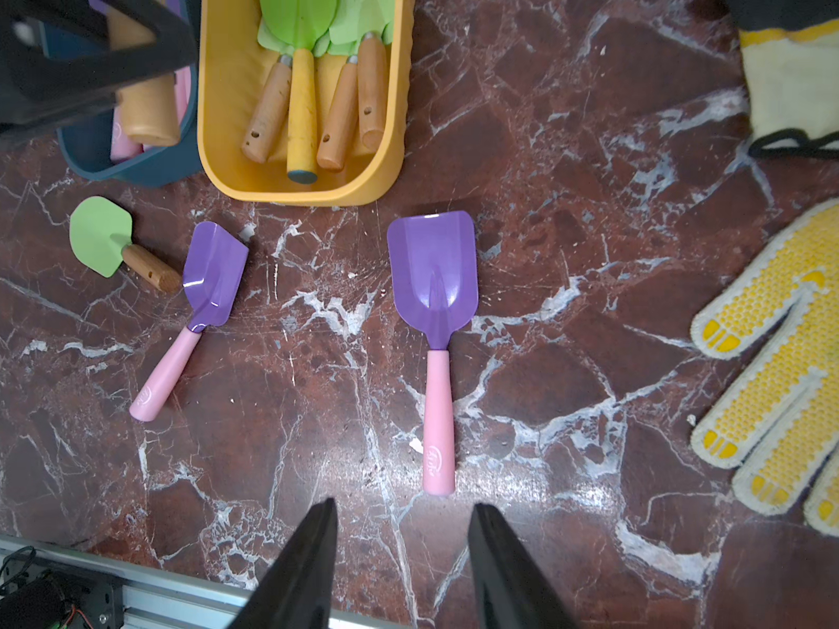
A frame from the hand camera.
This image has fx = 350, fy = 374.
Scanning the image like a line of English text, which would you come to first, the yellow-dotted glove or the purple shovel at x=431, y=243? the purple shovel
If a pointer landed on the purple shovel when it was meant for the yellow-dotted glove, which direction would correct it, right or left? right
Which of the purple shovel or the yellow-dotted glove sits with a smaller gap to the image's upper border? the purple shovel
